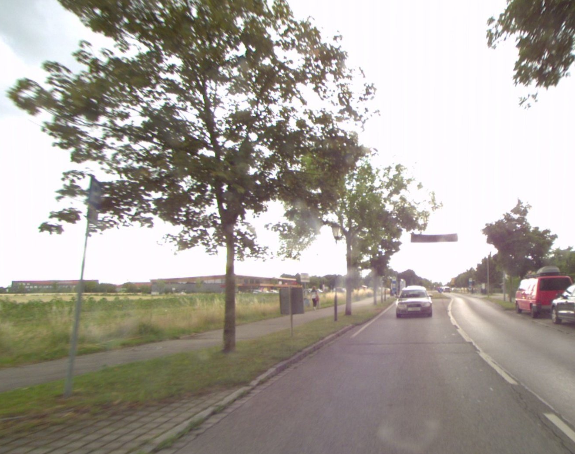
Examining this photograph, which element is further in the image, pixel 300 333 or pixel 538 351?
pixel 300 333

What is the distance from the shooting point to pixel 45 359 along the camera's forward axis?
406 inches

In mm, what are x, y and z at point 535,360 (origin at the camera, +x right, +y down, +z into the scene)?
(5239, 2788, 7220)

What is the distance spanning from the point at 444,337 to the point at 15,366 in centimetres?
1032

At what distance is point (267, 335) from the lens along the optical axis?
14413 mm

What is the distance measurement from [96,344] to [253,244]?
5129mm

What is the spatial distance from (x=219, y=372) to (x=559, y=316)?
38.4 ft

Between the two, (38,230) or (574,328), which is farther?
(574,328)

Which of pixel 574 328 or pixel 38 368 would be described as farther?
pixel 574 328

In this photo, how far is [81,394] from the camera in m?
6.48

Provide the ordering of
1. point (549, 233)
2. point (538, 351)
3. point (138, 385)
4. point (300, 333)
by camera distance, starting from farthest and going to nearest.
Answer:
point (549, 233), point (300, 333), point (538, 351), point (138, 385)

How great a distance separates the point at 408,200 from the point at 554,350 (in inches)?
445

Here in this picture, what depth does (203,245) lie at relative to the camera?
10.4 meters

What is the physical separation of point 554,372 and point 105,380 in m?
7.93

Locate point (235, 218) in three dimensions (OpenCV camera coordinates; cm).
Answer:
(-95, -13, 870)

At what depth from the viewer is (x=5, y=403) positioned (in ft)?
20.4

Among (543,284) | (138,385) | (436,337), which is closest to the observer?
(138,385)

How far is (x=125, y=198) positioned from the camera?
8.38 m

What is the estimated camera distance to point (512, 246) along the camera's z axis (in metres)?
20.8

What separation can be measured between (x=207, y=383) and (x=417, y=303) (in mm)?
13524

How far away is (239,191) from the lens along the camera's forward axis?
25.4ft

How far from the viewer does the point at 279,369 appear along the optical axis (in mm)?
7645

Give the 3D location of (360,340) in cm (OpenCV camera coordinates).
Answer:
(216, 339, 1151)
